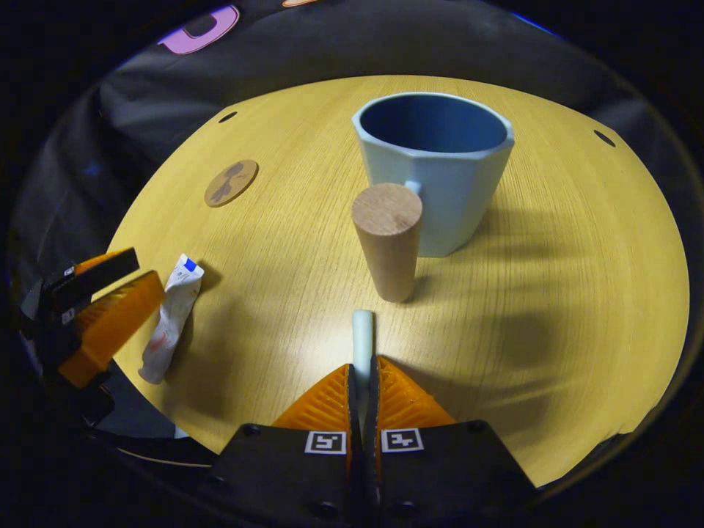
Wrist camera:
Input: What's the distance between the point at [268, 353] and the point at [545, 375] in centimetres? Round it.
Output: 21
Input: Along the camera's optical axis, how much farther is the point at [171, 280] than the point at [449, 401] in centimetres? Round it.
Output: 6
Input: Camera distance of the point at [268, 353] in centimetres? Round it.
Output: 16
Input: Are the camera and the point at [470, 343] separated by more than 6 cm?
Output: yes
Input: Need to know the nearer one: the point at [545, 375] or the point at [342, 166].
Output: point at [545, 375]
